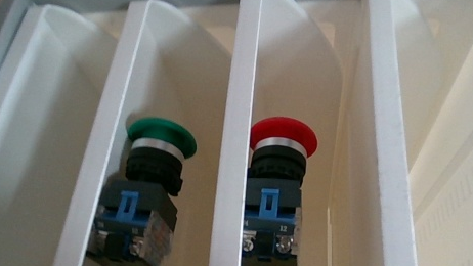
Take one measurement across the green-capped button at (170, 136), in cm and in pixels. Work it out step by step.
True size ≈ 3.5 cm
Endpoints: (132, 124), (196, 145)
Size in pixels = √((196 - 132)² + (145 - 124)²) = 67 px
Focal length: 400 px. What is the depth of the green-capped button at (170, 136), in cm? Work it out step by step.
Depth = focal length · true size / size in pixels = 400 · 3.5 / 67 = 20.9 cm
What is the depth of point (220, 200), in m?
0.165
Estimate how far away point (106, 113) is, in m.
0.196
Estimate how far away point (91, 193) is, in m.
0.178
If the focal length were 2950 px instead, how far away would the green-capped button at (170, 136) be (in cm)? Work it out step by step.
Depth = focal length · true size / size in pixels = 2950 · 3.5 / 67 = 154.1 cm
